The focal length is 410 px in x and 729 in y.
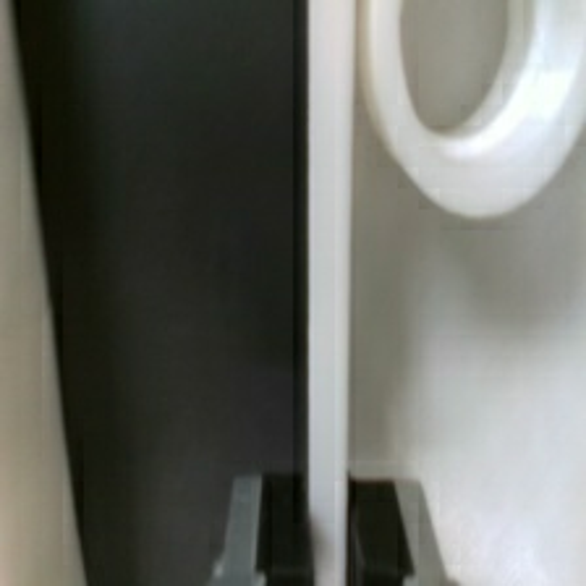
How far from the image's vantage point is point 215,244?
11.4 centimetres

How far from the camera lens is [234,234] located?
0.113 m

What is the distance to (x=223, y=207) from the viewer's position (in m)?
0.113

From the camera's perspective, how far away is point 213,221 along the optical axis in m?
0.113
